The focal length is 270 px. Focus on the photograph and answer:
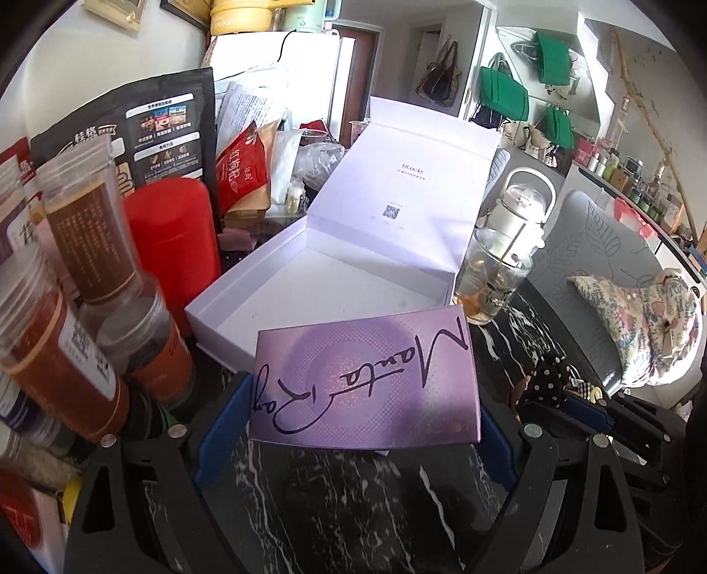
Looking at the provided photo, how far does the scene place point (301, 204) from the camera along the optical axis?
15.24 inches

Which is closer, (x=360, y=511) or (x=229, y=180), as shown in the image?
(x=360, y=511)

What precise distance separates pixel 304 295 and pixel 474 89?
6.638ft

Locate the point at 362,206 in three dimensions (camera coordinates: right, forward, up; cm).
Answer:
(1.4, 36.0, 12.8)

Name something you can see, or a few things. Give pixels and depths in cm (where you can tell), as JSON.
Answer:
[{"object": "fridge", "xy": [273, 58]}, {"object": "red canister", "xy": [176, 234], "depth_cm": 18.7}, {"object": "open white box", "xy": [335, 283], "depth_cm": 35.6}, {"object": "dark marbled table", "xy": [354, 508], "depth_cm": 17.3}, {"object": "glass mug", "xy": [491, 283]}]

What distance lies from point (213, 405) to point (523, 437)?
10.5 cm

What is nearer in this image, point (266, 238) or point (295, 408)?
point (295, 408)

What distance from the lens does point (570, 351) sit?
334 millimetres

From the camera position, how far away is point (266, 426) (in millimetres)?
95

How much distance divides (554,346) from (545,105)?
8.235 ft

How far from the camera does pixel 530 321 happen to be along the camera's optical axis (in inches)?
14.55

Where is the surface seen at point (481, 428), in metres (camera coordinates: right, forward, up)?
(0.046, 0.080, -0.046)

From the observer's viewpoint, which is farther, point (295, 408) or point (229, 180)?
point (229, 180)

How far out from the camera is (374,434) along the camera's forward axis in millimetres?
82

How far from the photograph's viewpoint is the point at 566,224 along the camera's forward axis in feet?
1.65

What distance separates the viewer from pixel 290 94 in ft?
1.41

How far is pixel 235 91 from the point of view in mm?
386

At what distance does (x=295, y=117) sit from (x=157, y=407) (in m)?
0.98
